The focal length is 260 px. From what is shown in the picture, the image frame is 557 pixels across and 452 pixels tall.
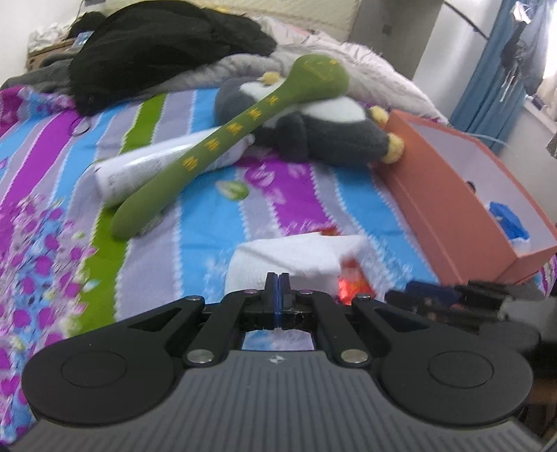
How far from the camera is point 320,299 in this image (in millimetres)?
101

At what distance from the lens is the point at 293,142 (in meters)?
0.39

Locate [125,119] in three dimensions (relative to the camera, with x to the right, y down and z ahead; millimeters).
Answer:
(-276, -180, 390)

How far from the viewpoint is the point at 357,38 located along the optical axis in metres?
1.65

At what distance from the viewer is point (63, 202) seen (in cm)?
24.1

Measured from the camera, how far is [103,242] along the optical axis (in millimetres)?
240

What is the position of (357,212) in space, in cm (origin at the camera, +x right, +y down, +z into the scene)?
(11.7, -0.9, 37.2)

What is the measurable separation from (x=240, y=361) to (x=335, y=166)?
0.40 meters

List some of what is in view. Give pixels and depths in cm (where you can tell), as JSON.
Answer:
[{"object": "rumpled pale quilt", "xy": [366, 66], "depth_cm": 91.8}, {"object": "bedsheet", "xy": [42, 243]}, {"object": "window", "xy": [550, 52]}]

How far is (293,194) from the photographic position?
36.4 centimetres

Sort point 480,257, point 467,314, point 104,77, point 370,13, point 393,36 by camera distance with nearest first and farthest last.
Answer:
1. point 467,314
2. point 480,257
3. point 104,77
4. point 370,13
5. point 393,36

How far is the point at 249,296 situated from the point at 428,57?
217.9cm

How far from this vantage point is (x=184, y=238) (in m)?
0.27

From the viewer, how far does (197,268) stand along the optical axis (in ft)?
0.82

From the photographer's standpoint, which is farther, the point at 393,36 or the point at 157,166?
the point at 393,36

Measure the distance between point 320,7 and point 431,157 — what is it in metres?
1.80

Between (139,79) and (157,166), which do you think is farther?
(139,79)

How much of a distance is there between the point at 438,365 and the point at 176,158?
0.32 metres
